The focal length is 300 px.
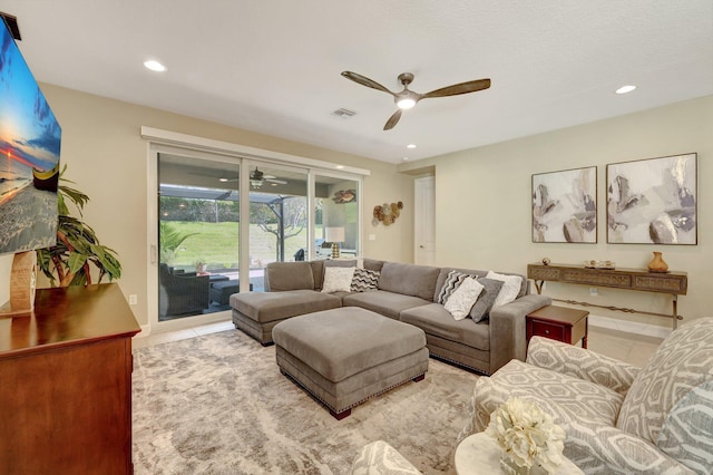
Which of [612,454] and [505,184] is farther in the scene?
[505,184]

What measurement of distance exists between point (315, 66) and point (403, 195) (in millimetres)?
4350

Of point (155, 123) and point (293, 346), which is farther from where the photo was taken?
point (155, 123)

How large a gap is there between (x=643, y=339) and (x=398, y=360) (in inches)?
128

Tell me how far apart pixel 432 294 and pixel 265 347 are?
200 cm

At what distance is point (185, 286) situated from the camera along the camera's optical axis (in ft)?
12.9

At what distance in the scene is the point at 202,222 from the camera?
4047mm

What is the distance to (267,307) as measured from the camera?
325 cm

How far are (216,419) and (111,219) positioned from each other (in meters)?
2.69

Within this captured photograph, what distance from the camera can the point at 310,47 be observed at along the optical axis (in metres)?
2.39

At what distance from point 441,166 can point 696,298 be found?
386 centimetres

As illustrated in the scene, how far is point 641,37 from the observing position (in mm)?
2270

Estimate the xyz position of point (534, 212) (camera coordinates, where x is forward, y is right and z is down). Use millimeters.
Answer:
(4590, 2736, -386)

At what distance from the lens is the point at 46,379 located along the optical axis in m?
0.94

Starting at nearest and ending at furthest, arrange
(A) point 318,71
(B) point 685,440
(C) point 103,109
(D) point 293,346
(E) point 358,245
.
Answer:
1. (B) point 685,440
2. (D) point 293,346
3. (A) point 318,71
4. (C) point 103,109
5. (E) point 358,245

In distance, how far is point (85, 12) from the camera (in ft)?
6.66

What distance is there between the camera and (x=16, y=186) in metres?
1.09

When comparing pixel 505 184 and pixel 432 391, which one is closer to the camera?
pixel 432 391

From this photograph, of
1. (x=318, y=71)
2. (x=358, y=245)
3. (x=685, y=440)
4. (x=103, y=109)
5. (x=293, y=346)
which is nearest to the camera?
(x=685, y=440)

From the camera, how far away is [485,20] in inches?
82.4

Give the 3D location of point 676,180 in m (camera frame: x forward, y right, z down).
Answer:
(3.46, 3.71, -0.66)

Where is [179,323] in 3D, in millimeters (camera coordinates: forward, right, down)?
(3822, -2264, 1107)

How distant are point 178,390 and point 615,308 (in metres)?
4.98
